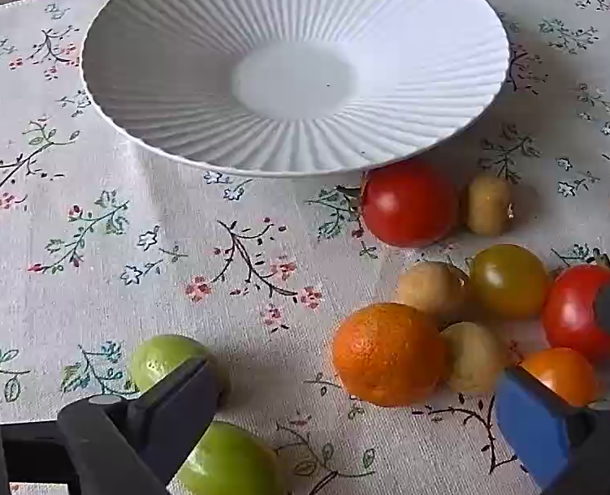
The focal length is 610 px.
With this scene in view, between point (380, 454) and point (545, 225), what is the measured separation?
0.130 m

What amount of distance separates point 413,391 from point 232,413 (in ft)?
0.211

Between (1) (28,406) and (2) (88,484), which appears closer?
(2) (88,484)

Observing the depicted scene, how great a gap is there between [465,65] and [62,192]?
203mm

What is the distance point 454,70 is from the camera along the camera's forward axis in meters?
0.280

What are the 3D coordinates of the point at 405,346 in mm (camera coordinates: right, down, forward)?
(32, 31, 189)

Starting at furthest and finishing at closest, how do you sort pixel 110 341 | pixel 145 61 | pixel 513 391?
pixel 145 61 → pixel 110 341 → pixel 513 391

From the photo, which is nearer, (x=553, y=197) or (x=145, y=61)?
(x=553, y=197)

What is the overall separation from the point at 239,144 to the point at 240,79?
76mm

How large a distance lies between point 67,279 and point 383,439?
144 mm

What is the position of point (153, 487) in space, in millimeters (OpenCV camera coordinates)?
(-21, 32, 76)

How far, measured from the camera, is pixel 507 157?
0.279 meters

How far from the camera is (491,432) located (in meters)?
0.203

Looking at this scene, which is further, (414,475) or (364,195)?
(364,195)

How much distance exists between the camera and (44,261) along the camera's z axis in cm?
24.9

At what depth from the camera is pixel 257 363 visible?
22.0 centimetres

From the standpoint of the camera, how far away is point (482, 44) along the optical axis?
0.925ft

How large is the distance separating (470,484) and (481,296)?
2.81 inches

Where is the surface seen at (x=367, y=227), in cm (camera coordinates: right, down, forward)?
(2.7, -0.9, 26.1)

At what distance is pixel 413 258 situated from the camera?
0.251 meters

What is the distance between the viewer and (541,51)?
0.349 m

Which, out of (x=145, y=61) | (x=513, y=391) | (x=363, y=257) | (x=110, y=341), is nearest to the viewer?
(x=513, y=391)

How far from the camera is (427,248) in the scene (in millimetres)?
254
